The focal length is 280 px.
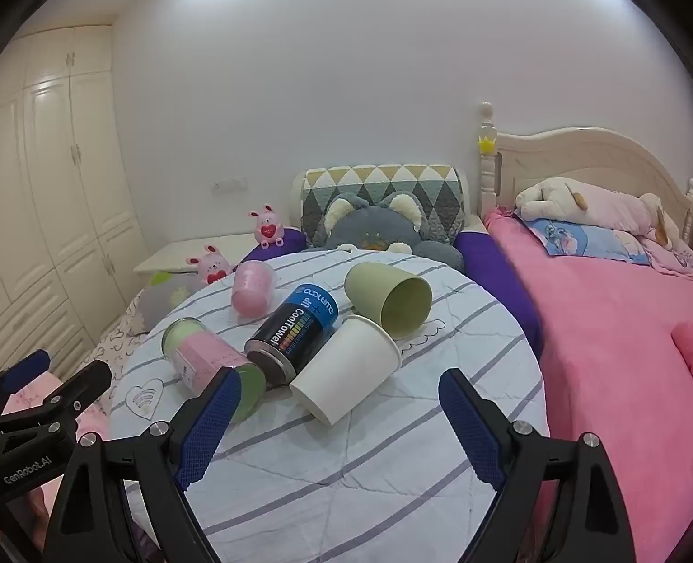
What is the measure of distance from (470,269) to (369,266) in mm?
526

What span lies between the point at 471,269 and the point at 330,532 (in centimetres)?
75.0

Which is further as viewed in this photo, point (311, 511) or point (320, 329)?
point (320, 329)

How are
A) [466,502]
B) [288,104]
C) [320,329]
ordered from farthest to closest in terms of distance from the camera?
1. [288,104]
2. [320,329]
3. [466,502]

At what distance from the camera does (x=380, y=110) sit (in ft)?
3.328

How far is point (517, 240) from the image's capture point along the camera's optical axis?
2.841 ft

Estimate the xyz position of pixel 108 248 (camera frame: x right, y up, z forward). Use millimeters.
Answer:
(-1604, 252, 1365)

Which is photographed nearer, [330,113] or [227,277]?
[227,277]

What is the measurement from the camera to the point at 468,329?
31.6 cm

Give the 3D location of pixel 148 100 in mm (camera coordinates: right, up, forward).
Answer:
(-1185, 1130, 1102)

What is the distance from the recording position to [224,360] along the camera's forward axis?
22.5 centimetres

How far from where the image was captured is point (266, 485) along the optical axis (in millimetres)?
174

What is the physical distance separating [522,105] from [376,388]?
127.2cm

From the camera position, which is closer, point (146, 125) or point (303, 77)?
point (303, 77)

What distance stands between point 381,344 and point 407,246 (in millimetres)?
721

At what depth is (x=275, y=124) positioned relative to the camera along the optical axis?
3.700ft

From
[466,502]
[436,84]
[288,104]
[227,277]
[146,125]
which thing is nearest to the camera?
[466,502]

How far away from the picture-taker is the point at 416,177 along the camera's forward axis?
1035 millimetres

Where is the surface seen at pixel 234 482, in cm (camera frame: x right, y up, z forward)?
(-9.3, -16.6, 17.4)

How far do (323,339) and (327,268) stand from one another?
19.7cm

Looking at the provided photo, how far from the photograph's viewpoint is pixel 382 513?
0.485 ft

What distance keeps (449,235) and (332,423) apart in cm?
92.7

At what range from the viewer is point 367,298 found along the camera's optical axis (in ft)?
1.039
